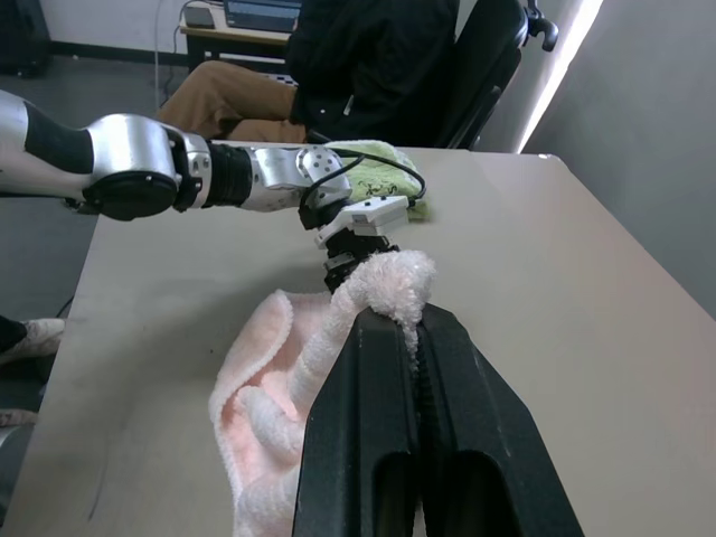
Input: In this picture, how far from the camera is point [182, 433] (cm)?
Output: About 35.8 cm from the camera.
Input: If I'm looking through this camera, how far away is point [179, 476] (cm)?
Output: 33.5 cm, roughly.
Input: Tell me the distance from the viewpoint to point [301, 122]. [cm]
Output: I'd say 112.2 cm.
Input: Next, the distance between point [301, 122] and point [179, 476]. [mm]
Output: 949 mm or so.
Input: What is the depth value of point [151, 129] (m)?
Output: 0.333 m, roughly.
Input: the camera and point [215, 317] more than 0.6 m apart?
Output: No
